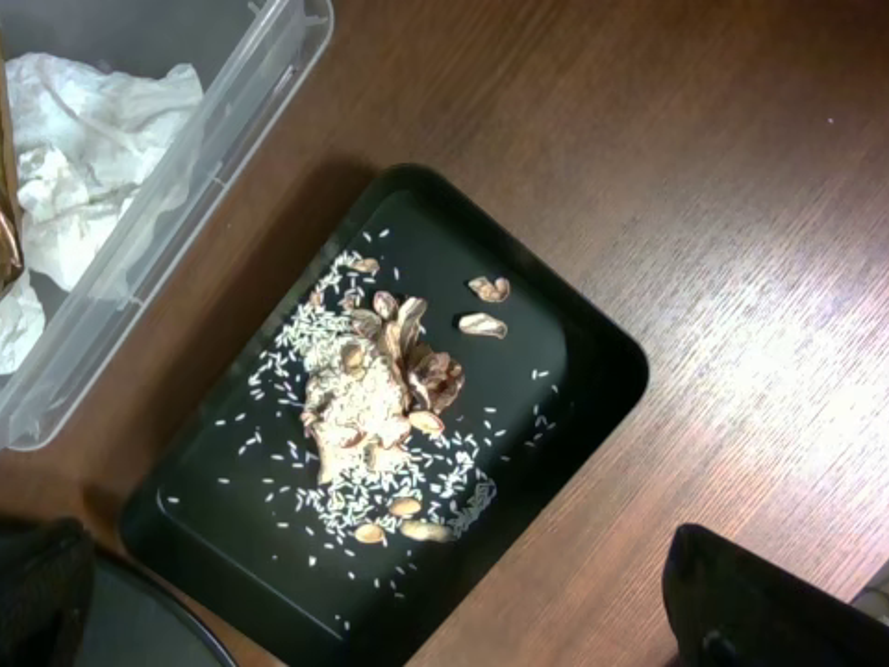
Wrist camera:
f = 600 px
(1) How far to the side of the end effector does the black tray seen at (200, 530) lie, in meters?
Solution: left 0.111 meters
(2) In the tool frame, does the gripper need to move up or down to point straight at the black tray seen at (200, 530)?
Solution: down
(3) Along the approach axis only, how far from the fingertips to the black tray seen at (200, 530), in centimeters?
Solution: 21.9 centimeters
